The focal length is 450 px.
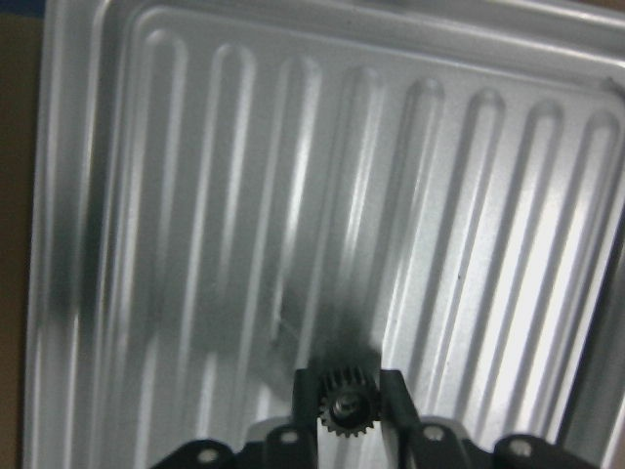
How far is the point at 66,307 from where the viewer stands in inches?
5.67

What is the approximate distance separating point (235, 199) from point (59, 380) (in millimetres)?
83

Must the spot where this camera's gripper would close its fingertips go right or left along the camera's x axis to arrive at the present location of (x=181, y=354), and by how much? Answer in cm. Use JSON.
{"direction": "left", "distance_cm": 5.6}

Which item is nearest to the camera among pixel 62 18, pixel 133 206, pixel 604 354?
pixel 62 18

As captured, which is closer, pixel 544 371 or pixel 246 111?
pixel 246 111

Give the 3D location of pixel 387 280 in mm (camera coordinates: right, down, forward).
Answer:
(24, 16, 152)

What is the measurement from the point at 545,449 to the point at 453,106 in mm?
98

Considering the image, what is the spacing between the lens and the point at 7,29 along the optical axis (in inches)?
5.17

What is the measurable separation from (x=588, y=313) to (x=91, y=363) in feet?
0.563

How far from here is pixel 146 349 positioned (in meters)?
0.151

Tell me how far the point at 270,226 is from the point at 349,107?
4.4 cm

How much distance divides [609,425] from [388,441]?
0.349ft

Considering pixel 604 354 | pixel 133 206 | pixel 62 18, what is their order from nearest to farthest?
pixel 62 18, pixel 133 206, pixel 604 354

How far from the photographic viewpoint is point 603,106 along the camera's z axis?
0.146m

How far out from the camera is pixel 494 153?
0.146 meters

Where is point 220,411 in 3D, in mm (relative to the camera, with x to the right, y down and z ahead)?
(-33, 61, 157)

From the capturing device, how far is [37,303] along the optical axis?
0.138 m

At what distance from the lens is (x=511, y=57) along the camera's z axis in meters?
0.141

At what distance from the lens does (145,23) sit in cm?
13.2

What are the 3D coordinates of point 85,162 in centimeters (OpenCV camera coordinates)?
(-6.9, -2.2, 13.7)

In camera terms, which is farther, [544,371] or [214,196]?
[544,371]

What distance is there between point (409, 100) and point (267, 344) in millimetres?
92

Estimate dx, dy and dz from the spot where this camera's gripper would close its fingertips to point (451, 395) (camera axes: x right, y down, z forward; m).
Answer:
(0.037, 0.000, 0.002)

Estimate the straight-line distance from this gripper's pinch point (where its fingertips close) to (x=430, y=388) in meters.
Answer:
0.029

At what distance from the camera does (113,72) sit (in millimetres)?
134
